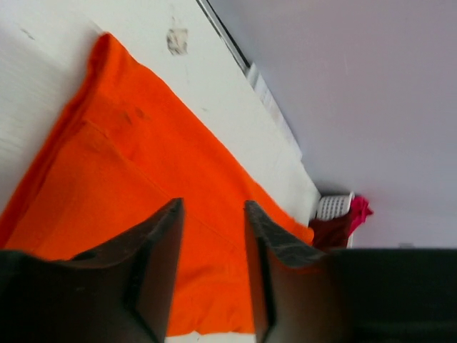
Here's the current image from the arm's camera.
<question>how far forward must the claw go to be level with the orange cloth near (126, 149)
Use centimeters. Roughly is fine.</question>
<answer>5 cm</answer>
<question>Does the orange cloth near (126, 149) appear on the left or right relative to the tool tip?</question>
<answer>left</answer>
